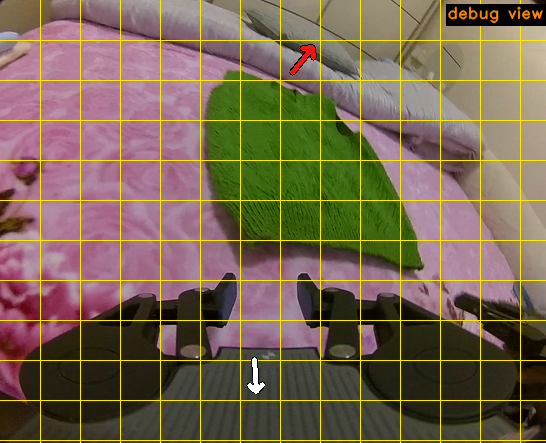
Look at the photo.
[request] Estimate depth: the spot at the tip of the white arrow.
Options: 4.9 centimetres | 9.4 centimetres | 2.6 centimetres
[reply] 4.9 centimetres
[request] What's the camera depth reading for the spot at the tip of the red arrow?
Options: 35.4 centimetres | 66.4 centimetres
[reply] 66.4 centimetres
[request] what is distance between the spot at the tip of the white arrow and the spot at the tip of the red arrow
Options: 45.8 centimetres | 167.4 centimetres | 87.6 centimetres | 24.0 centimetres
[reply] 87.6 centimetres
